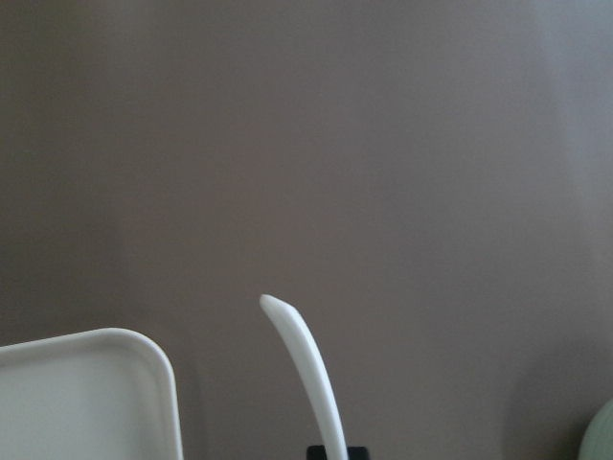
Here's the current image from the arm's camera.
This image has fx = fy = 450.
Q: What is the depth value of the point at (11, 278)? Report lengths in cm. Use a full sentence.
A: From the viewpoint of this photo, the point at (11, 278) is 24 cm away.
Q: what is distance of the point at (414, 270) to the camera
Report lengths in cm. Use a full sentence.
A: From the viewpoint of this photo, the point at (414, 270) is 30 cm away.
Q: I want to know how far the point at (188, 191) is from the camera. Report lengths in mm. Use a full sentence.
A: The camera is separated from the point at (188, 191) by 267 mm.
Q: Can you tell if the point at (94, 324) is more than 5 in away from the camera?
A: yes
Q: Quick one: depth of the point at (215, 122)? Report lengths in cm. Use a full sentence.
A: The point at (215, 122) lies at roughly 28 cm from the camera.
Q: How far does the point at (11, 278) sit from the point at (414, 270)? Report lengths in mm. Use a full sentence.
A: Measured in 3D, the distance from the point at (414, 270) to the point at (11, 278) is 238 mm.
